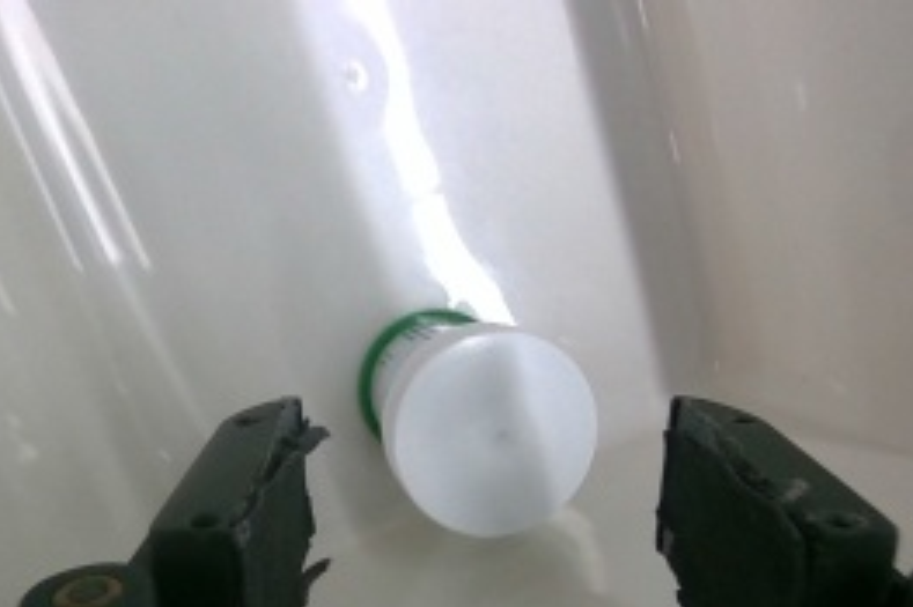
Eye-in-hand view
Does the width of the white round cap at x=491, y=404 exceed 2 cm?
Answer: Yes
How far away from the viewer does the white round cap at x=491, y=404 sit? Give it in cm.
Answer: About 14.1 cm
